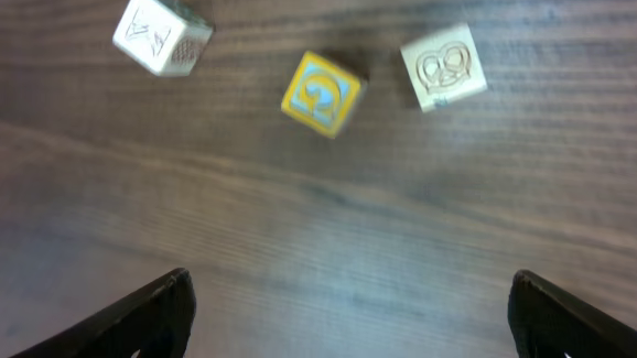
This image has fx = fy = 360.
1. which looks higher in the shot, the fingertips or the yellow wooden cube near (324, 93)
the yellow wooden cube near (324, 93)
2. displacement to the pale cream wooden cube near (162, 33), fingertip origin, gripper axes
3.6 inches left, 2.1 inches up, 4.3 inches forward
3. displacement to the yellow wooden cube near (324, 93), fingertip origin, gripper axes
0.5 inches left, 1.2 inches up, 3.6 inches forward
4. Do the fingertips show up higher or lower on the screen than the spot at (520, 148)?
lower
